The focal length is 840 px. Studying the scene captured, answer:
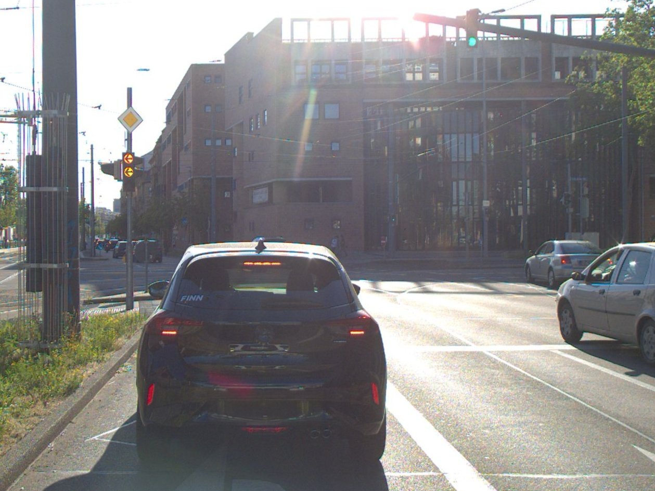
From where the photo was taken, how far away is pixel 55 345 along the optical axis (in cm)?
1004

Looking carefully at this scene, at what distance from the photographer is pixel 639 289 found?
10.9 m

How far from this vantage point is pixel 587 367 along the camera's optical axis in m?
10.3

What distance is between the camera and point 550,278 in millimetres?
27744

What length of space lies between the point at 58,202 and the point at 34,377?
2691 millimetres

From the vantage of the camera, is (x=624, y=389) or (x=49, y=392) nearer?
(x=49, y=392)

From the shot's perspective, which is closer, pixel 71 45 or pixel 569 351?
pixel 71 45

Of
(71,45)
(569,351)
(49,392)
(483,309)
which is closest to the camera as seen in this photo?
(49,392)

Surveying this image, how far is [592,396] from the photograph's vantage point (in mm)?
8413

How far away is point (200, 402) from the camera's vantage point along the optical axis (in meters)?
5.06

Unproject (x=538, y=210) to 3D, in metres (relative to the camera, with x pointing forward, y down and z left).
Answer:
(72.65, -2.84, -17.84)

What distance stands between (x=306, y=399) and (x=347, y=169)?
69.9 metres

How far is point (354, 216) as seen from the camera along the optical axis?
246 ft

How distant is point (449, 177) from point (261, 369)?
226 feet

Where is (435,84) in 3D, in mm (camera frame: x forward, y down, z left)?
(76135, -13845, -9653)

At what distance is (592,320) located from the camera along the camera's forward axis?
40.5ft

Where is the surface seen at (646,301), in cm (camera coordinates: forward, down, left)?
(1073, 67, -396)

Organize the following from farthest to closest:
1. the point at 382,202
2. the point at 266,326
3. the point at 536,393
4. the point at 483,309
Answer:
the point at 382,202 > the point at 483,309 > the point at 536,393 > the point at 266,326

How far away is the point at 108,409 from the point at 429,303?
44.5ft

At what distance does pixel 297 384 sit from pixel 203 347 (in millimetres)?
632

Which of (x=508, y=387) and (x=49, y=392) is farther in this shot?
(x=508, y=387)

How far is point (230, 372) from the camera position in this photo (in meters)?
5.14

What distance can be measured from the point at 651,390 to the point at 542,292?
1599 cm
